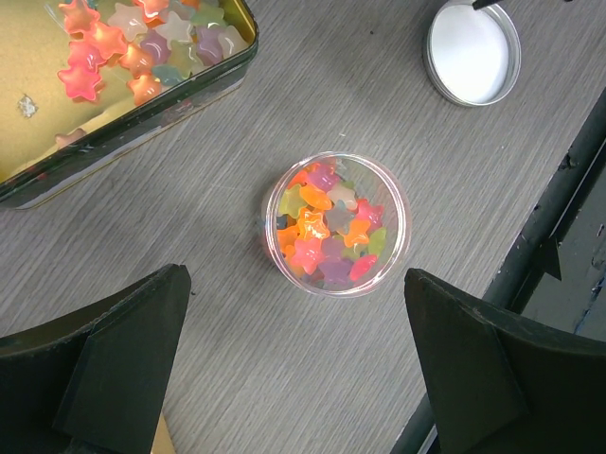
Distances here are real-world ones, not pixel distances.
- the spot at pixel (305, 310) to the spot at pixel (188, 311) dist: 7.9 cm
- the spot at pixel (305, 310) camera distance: 26.2 cm
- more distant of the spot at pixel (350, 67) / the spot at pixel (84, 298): the spot at pixel (350, 67)
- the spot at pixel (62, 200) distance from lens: 21.9 cm
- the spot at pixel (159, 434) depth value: 23.0 cm
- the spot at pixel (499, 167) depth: 30.6 cm
